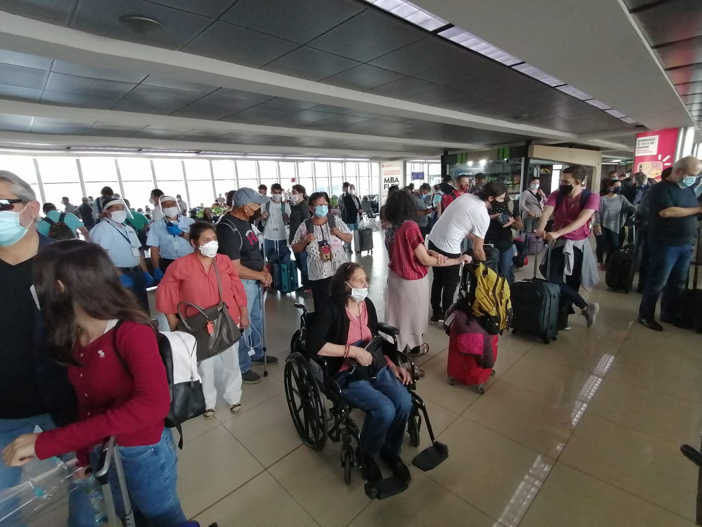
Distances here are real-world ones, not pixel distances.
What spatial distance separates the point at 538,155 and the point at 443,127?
5.72m

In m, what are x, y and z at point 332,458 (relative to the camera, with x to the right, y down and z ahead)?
(-0.11, 1.20, 2.04)

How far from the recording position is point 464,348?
2.52m

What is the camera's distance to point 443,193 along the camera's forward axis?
248 inches

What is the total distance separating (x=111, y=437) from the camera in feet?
3.29

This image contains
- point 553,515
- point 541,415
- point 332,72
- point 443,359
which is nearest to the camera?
point 553,515

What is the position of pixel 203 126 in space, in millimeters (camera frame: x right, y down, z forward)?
(-2930, -2713, 6598)

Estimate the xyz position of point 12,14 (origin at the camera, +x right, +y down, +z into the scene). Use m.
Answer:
(-2.54, -1.87, 2.50)

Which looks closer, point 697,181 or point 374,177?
point 697,181

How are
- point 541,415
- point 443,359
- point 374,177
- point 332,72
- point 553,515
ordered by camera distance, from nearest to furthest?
1. point 553,515
2. point 541,415
3. point 443,359
4. point 332,72
5. point 374,177

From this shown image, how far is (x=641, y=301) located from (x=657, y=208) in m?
1.10

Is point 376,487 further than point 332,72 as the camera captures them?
No

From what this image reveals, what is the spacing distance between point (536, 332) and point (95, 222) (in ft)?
31.2

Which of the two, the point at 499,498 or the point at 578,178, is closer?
the point at 499,498

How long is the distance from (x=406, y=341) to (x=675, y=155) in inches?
417

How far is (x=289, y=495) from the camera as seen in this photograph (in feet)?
5.93

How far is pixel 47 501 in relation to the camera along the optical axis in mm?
941

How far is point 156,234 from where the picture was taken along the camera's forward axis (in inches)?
145

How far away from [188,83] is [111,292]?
412 centimetres

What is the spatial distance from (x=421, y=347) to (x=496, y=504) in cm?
157

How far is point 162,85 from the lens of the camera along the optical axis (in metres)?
4.25

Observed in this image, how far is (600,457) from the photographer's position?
1942 mm

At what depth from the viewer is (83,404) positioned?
1.12 meters
